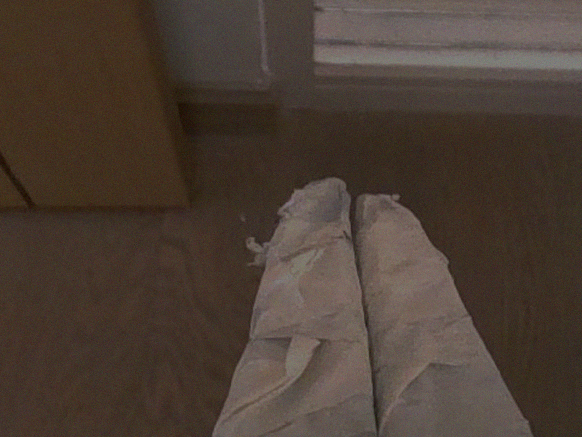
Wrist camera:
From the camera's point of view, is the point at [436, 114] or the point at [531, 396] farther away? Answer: point at [436, 114]
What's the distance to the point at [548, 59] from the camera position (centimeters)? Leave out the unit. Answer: 79.3
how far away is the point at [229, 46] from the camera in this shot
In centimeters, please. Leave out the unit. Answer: 73.6
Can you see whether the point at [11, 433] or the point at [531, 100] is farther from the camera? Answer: point at [531, 100]
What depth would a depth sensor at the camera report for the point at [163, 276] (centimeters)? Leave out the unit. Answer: 76.2
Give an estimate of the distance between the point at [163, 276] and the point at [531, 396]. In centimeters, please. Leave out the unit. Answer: 35.9
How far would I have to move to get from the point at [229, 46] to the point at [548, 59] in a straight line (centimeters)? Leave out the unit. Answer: 31.8
